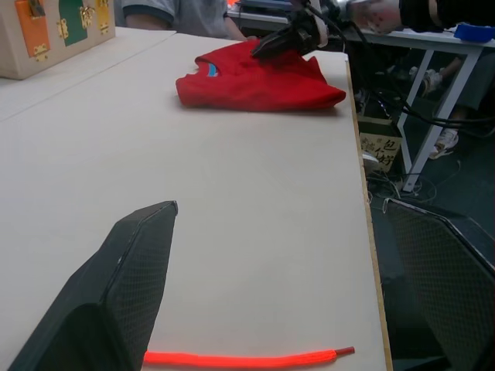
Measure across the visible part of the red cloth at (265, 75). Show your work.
True size: about 20.1 cm
Edges: (186, 75), (322, 75)
Apparent size = 322 - 186 = 136 px
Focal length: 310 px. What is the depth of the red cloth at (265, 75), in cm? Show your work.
Depth = focal length * true size / apparent size = 310 * 20.1 / 136 = 45.8 cm
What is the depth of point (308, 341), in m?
0.162
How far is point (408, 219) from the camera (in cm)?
8.7
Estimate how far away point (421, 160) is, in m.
1.387
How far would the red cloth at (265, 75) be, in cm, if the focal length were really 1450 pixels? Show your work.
Depth = focal length * true size / apparent size = 1450 * 20.1 / 136 = 214.3 cm
